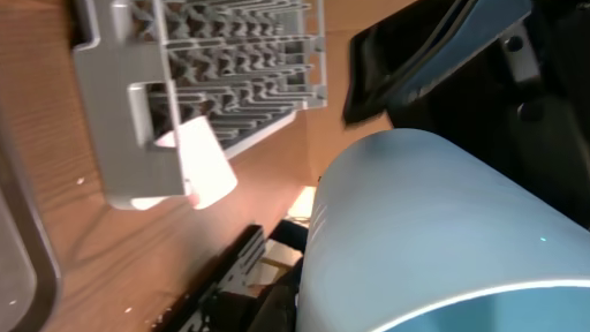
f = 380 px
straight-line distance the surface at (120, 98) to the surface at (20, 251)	15.4 cm
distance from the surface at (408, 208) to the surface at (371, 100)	6.2 cm
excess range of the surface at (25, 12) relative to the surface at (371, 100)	17.9 cm
